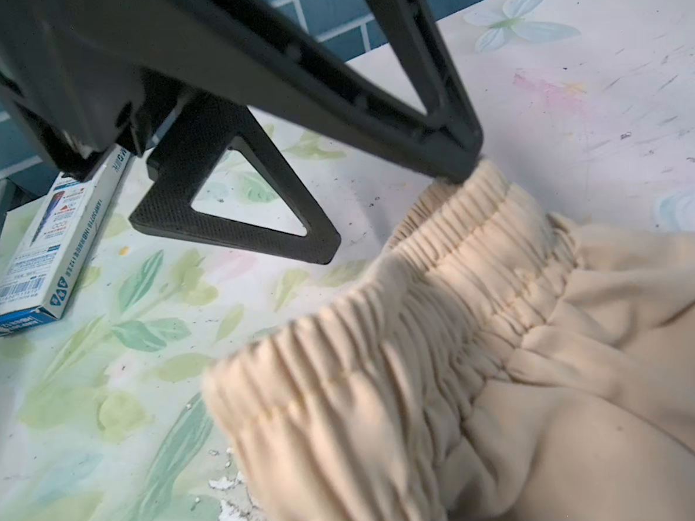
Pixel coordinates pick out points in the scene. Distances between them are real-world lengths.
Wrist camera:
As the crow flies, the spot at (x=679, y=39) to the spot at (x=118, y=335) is 446 millimetres.
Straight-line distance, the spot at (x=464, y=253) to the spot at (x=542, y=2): 393 millimetres.
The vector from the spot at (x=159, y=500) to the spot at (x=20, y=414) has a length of 115 millimetres.
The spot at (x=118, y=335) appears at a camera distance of 259 millimetres.
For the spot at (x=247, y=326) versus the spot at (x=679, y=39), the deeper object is the spot at (x=679, y=39).
